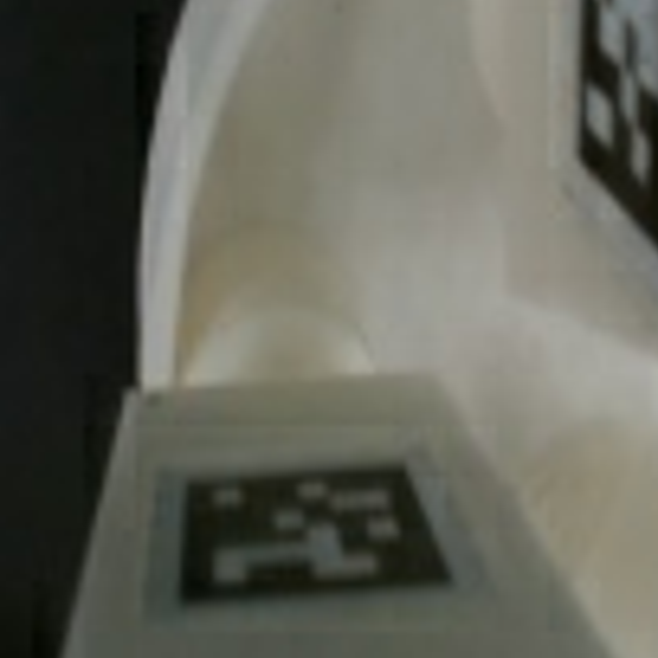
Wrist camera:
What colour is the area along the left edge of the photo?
Black or very dark

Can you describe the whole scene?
This is a blurry close-up with a pale block-like part at the bottom that has a square printed marker on it. Behind it is an off-white, curved surface, with part of another marker at the upper right. The left side of the view is very dark.

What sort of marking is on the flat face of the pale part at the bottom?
It has a dark square marker with a pattern of small light blocks, like a fiducial tag.

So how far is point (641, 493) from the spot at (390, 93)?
5.1 centimeters

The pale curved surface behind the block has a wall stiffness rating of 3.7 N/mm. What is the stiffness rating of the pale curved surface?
Its stiffness rating is 3.7 N/mm.

